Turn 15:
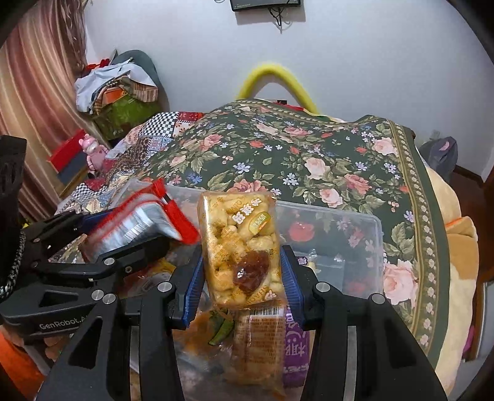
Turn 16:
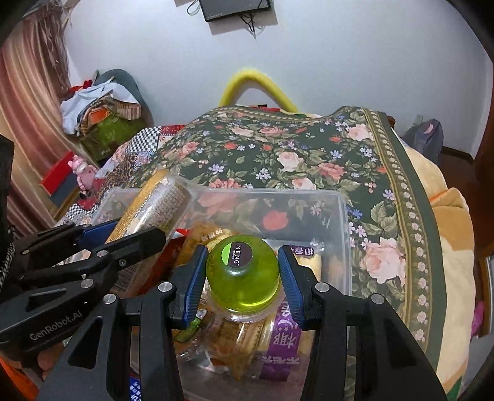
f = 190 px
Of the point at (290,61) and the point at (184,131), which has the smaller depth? The point at (184,131).
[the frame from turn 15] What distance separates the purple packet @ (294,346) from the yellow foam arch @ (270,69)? 129.2 centimetres.
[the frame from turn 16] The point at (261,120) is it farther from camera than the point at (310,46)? No.
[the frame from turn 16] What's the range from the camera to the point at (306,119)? 49.5 centimetres.
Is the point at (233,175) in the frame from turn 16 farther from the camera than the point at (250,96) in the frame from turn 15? No.
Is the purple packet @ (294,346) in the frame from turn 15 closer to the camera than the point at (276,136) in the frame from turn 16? Yes.
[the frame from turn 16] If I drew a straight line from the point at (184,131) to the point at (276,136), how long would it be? 23.5 centimetres.
